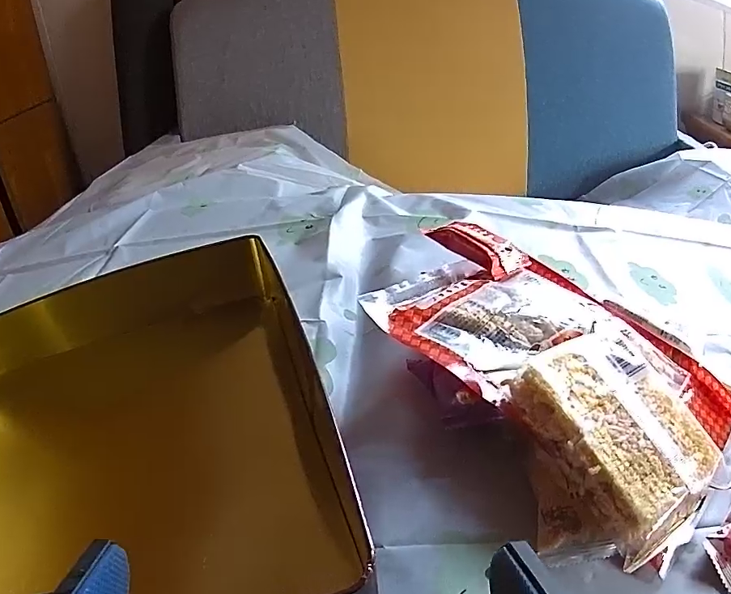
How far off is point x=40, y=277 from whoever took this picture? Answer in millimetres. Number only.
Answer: 477
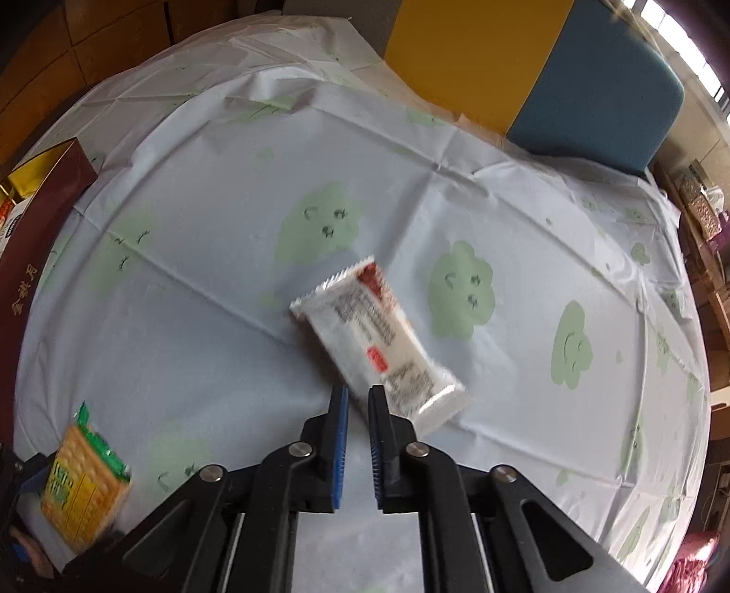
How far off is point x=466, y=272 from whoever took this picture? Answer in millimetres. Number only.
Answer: 170
